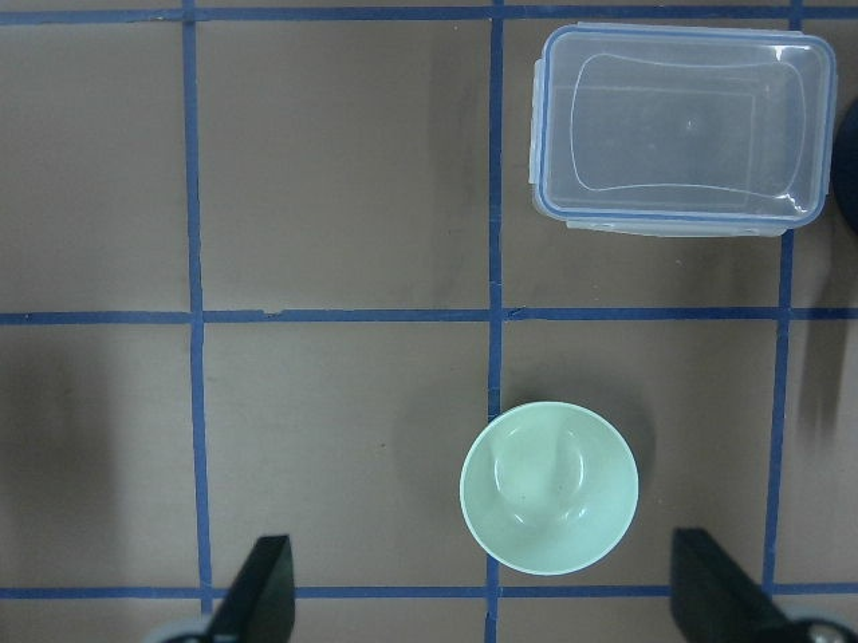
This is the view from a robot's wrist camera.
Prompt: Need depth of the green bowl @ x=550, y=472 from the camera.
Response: 52.2 cm

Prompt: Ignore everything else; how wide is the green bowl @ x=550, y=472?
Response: 13.5 cm

